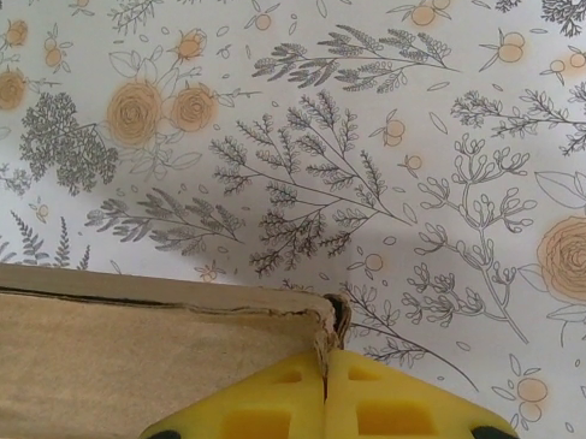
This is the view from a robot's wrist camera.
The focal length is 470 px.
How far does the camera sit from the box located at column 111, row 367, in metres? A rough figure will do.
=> around 0.11 m
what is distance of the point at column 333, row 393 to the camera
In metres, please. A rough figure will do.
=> around 0.07 m
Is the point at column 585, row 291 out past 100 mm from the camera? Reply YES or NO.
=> YES
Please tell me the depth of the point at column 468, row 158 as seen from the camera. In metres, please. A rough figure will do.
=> around 0.23 m
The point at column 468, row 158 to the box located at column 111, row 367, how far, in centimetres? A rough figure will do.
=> around 19 cm
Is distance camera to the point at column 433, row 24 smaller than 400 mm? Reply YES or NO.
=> YES
